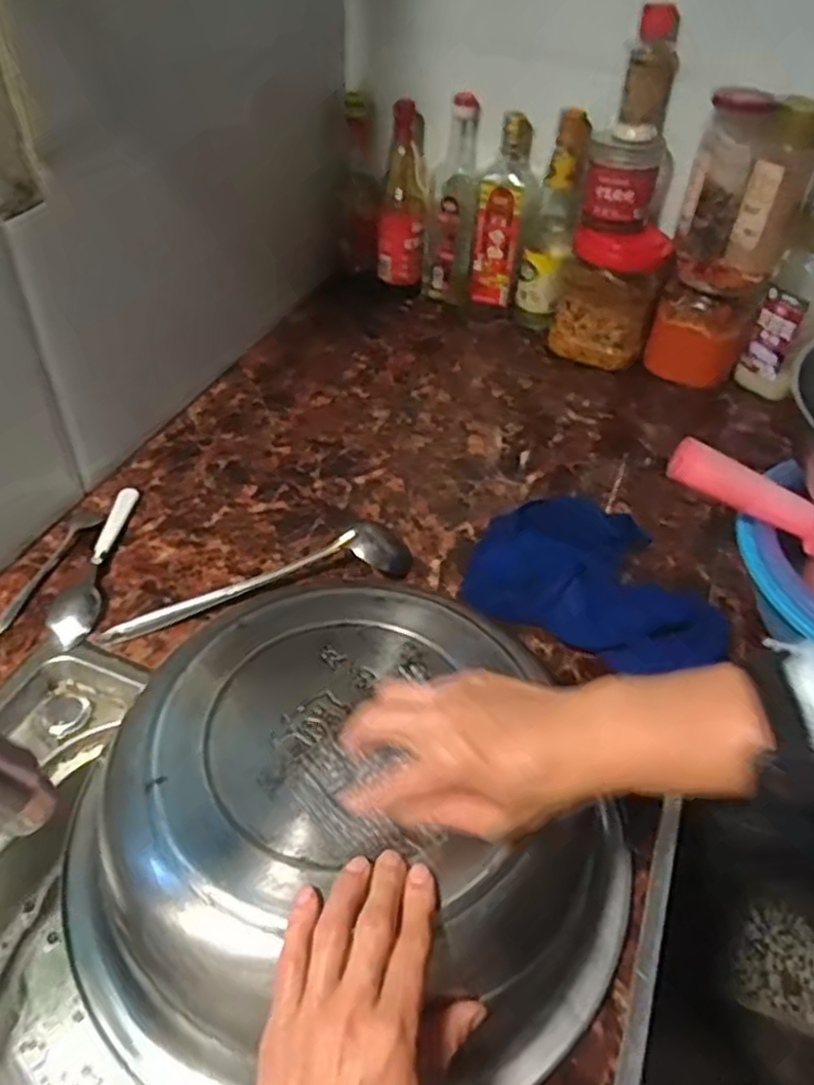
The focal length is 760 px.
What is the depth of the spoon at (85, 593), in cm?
68.5
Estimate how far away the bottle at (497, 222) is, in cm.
97.2
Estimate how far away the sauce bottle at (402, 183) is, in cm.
99.0
